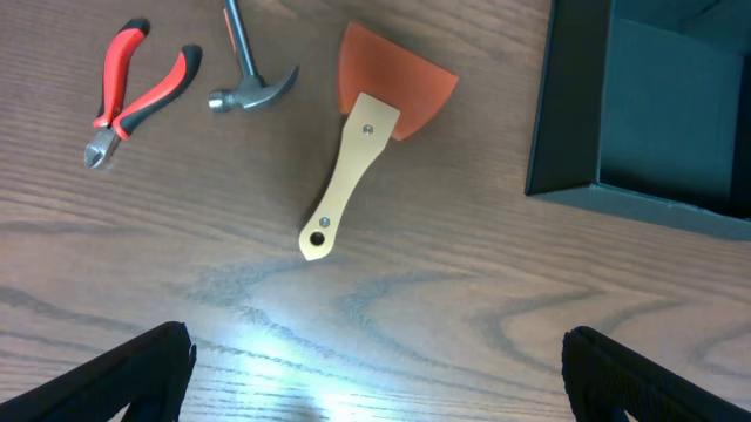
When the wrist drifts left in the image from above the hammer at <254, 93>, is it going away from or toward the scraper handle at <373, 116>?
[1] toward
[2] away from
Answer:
[2]
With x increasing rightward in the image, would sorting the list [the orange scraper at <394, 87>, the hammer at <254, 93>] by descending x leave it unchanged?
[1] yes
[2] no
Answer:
[1]
